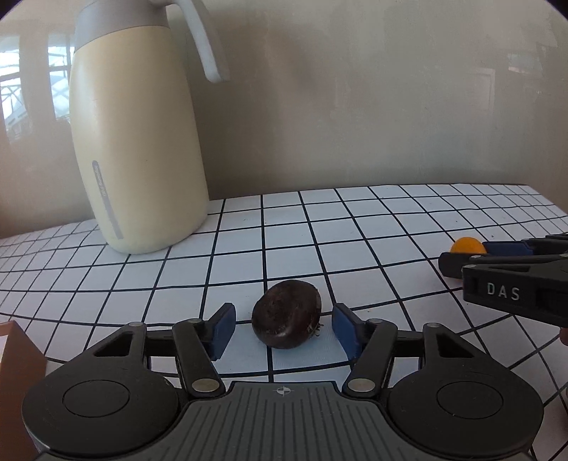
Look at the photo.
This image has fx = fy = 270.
<question>Where in the image can you see a dark brown wrinkled fruit?</question>
<answer><286, 314></answer>
<question>Estimate depth: the tall cream thermos jug. Measure in m. Leave out the unit.</question>
<answer>0.186</answer>
<question>How much farther from the camera is the orange fruit near <465, 245> than pixel <297, 433>? Measure in m. Leave out the unit.</question>
<answer>0.132</answer>
